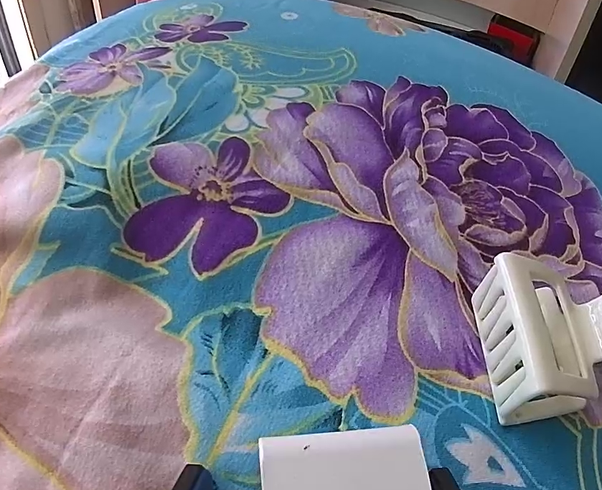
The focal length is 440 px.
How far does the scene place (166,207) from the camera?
176 millimetres

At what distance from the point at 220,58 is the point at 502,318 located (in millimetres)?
233

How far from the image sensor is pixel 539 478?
0.113m

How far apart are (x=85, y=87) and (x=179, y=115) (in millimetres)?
80

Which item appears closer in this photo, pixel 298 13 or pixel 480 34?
pixel 298 13

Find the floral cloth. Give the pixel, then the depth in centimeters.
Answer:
(16, 354), 12.9 centimeters

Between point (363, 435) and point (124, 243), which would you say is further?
point (124, 243)

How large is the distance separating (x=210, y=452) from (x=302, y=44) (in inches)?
10.51

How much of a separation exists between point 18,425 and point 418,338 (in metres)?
0.140

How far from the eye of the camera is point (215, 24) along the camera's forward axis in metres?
0.311

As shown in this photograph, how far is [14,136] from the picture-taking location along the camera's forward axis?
0.663ft

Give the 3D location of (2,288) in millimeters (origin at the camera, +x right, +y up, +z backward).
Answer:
(-117, -10, -145)

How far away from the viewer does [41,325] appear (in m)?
0.138

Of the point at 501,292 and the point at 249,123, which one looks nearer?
the point at 501,292

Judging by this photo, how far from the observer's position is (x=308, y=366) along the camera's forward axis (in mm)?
136

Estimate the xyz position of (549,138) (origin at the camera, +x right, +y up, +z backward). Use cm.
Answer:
(15.1, 7.6, -24.1)

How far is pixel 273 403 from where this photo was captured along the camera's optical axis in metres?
0.127

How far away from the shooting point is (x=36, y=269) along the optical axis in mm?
151
